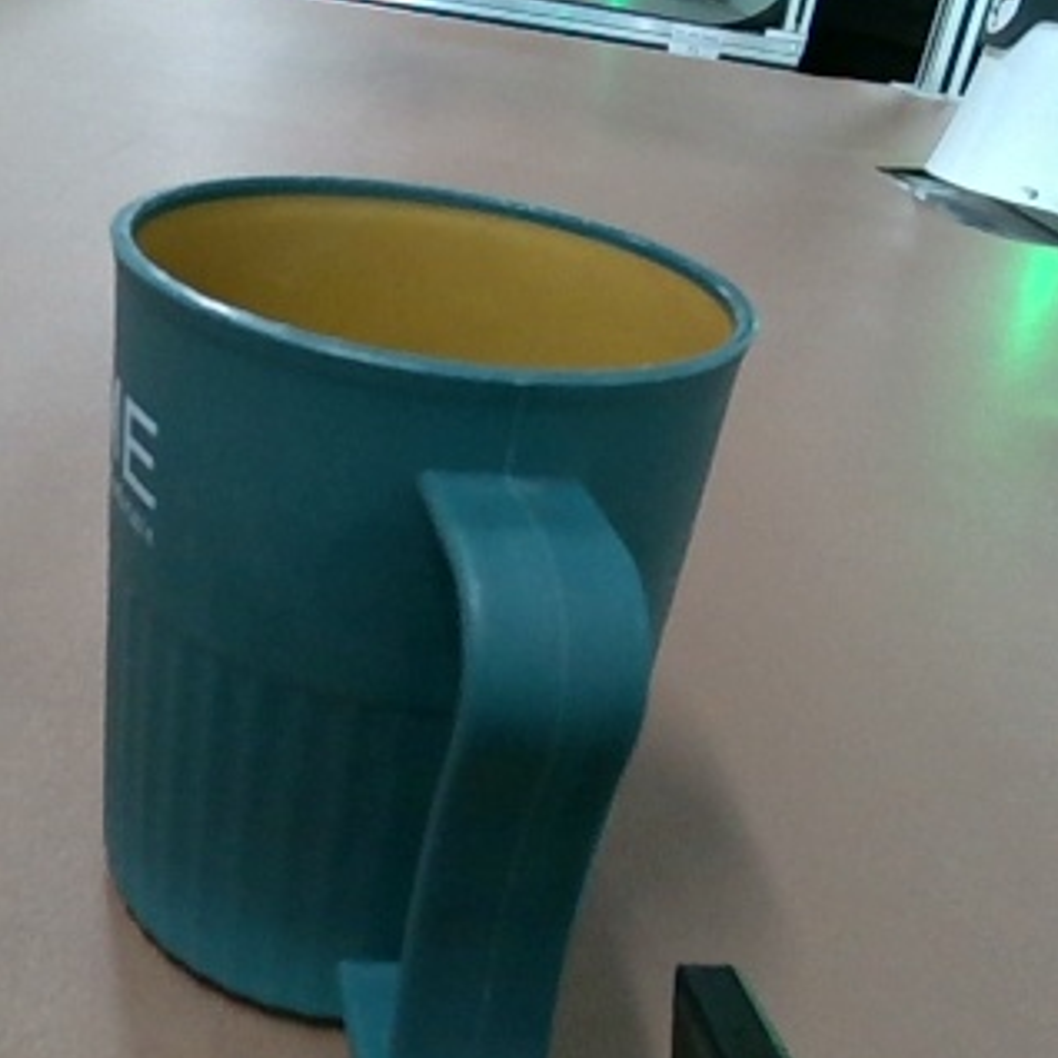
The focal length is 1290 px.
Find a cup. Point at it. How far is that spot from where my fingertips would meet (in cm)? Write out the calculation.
Where the fingertips would meet: at (298, 984), depth ≈ 16.4 cm
Cup: at (417, 417), depth ≈ 12.8 cm
Forward = object depth − fingertip depth = 12.8 − 16.4 = -3.6 cm
Right of the fingertips ≈ 1.4 cm
Down from the fingertips ≈ -7.0 cm
Straight-line distance = √(forward² + right² + down²) = √((-3.6)² + 1.4² + (-7.0)²) = 8.0 cm
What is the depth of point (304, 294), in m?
0.19
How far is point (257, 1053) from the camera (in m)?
0.17
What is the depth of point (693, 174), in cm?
77.1
